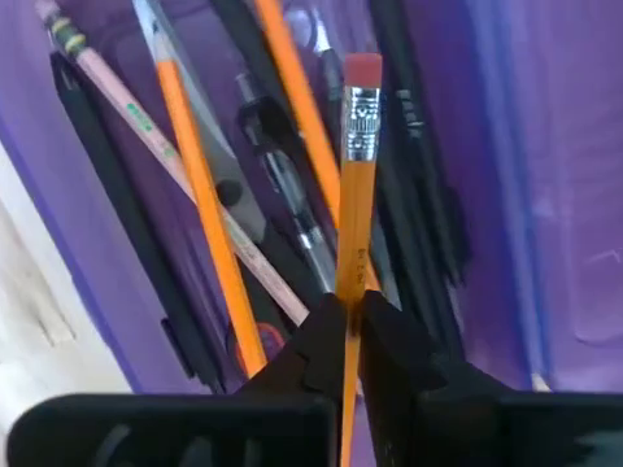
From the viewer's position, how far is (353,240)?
9.2 centimetres

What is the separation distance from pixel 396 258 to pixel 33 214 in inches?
5.54

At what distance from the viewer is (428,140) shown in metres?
0.152

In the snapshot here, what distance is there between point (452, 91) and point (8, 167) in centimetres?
16.4

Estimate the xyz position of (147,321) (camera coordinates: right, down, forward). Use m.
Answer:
(-0.069, 0.037, 0.176)

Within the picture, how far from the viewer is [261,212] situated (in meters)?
0.159

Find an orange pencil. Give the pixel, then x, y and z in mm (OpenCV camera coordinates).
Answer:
(356, 182), at (9, -10, 87)

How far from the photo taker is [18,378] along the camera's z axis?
0.181 metres

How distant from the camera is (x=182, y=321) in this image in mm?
171

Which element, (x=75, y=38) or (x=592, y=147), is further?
(x=592, y=147)

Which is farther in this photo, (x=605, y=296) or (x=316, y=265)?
(x=605, y=296)

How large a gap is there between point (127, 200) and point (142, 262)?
0.025 m

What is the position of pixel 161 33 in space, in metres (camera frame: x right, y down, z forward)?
(-0.050, -0.067, 0.141)

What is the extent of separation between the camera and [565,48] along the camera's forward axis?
0.154m

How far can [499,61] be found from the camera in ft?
0.493

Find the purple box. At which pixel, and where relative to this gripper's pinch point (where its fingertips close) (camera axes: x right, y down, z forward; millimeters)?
[617,195], offset (114, -34, 61)

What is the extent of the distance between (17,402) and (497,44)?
0.244 meters

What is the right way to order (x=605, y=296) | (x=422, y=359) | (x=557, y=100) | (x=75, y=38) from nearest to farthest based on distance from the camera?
1. (x=422, y=359)
2. (x=75, y=38)
3. (x=557, y=100)
4. (x=605, y=296)

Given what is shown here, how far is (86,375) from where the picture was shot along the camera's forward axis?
0.182m
